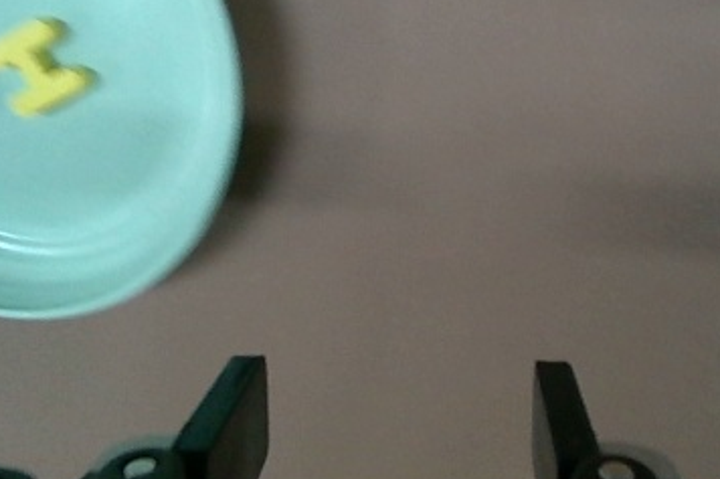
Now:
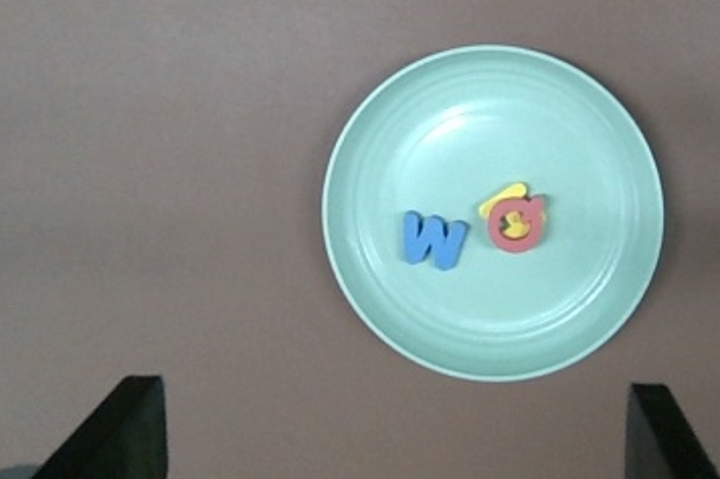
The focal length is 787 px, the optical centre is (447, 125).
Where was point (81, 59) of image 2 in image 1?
out of view
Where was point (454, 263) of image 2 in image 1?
out of view
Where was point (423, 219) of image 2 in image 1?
out of view
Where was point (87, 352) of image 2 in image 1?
out of view
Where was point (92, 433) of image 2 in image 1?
on the gripper
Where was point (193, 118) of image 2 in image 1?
out of view
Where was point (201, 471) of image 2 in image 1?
out of view
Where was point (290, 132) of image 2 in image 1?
out of view
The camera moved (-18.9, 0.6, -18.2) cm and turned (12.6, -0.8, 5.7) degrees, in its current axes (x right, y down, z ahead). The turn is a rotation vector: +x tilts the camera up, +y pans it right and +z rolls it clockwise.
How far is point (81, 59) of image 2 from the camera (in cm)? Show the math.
In image 1: out of view, so can't triangulate
Estimated depth ≈ 50.8 cm
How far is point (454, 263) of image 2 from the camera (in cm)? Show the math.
In image 1: out of view, so can't triangulate
Estimated depth ≈ 48.0 cm
